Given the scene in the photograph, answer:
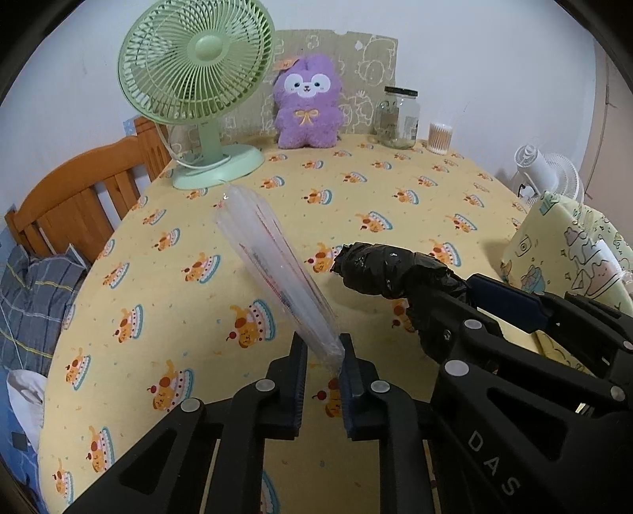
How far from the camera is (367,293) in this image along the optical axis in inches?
5.56

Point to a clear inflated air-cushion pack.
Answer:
[273,265]

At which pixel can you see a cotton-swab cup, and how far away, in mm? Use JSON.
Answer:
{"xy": [438, 137], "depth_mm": 435}

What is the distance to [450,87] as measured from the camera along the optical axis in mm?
426

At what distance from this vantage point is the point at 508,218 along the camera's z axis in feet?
0.90

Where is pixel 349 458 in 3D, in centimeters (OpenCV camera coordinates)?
(1.6, 10.0, 10.6)

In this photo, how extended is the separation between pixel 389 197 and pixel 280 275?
24.3cm

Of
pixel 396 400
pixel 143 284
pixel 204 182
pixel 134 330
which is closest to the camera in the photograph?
pixel 396 400

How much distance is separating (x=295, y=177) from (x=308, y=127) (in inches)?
6.18

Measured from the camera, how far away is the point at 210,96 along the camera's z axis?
0.22m

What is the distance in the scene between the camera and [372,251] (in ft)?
0.45

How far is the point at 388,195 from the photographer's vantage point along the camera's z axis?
296mm

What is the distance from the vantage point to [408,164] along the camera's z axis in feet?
1.27

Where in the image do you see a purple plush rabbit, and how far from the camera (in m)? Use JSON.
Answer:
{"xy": [306, 105], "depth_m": 0.377}

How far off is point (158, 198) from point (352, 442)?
0.41 m

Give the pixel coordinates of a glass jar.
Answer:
(397, 117)

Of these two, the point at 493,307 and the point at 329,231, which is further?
the point at 329,231

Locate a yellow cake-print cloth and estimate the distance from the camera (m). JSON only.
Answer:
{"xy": [355, 206], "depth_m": 0.276}

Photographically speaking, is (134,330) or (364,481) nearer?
(364,481)

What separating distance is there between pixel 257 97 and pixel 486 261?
0.54 meters

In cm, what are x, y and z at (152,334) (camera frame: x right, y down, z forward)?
(-13.3, 4.6, 15.7)

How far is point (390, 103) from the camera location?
38.9cm

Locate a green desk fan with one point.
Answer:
(194, 79)
